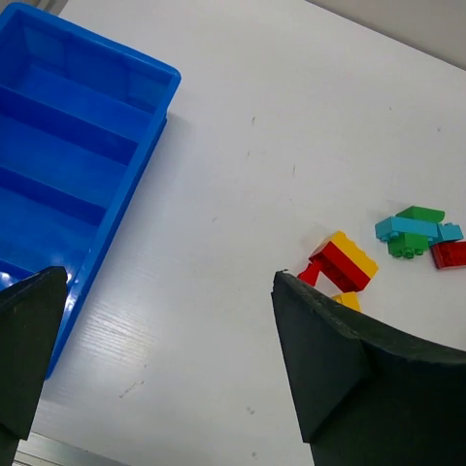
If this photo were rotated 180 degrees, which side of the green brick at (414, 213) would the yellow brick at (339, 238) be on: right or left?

Right

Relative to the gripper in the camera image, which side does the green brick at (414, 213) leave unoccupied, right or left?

Left

